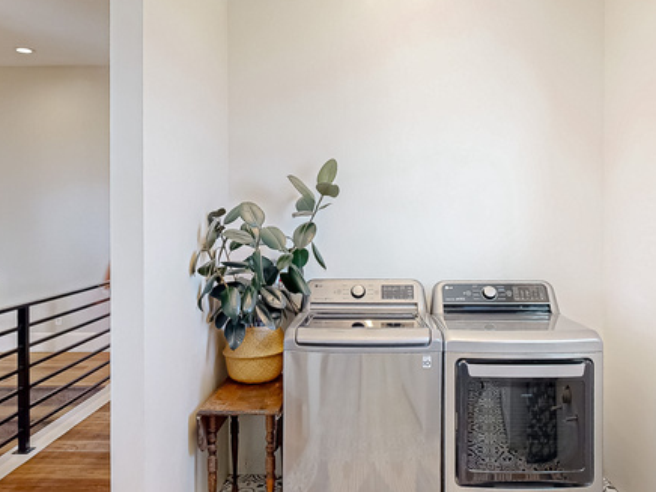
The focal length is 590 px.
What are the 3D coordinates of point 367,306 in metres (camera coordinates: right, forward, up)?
(0.19, 2.71, -0.27)

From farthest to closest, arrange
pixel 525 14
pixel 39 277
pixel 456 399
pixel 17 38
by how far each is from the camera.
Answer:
pixel 39 277 > pixel 17 38 > pixel 525 14 > pixel 456 399

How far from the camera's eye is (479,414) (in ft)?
7.30

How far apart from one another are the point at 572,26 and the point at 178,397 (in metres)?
2.40

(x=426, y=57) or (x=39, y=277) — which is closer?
(x=426, y=57)

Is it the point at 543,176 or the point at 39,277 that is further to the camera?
the point at 39,277

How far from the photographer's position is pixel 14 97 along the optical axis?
18.7 feet

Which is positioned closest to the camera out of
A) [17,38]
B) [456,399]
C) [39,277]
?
[456,399]

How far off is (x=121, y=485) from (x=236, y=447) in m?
1.00

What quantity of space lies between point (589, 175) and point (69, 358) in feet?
16.2

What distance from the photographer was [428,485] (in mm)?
2229

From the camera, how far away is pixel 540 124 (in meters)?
2.76

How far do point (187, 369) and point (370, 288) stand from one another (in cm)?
93

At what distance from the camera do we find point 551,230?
110 inches

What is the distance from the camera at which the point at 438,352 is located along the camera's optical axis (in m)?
2.22

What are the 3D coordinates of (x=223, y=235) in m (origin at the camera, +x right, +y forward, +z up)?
(-0.40, 2.37, 0.05)

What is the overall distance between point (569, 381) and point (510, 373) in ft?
0.76

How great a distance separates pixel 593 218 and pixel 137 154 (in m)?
2.11

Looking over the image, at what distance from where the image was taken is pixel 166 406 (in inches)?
79.5

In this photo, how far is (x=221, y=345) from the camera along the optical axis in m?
2.75

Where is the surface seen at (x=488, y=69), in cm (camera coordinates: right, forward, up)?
(79, 277, 86)

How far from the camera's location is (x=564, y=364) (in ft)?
7.09

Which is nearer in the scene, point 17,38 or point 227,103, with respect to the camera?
point 227,103
